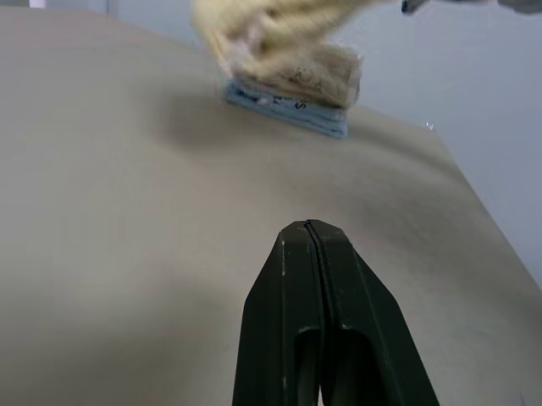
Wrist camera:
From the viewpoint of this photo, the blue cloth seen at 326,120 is 0.40 m away.
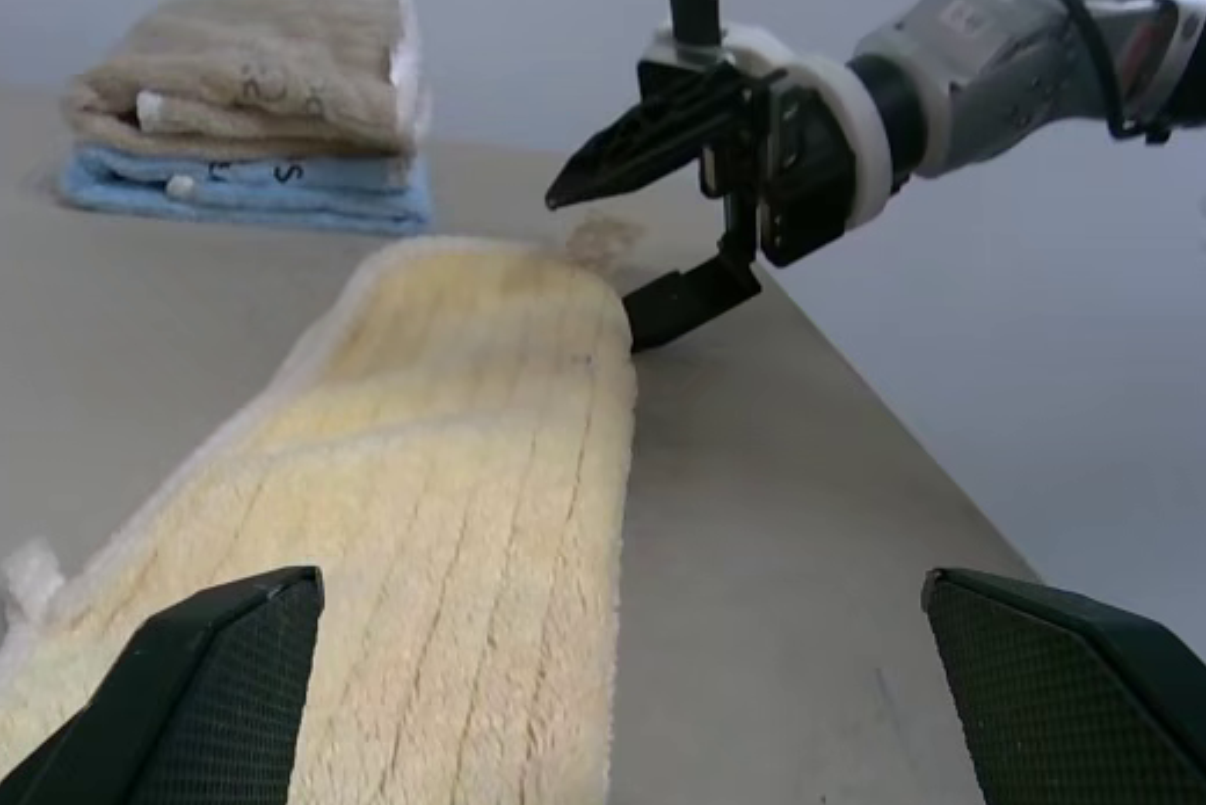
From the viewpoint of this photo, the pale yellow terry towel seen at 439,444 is 0.25 m away.
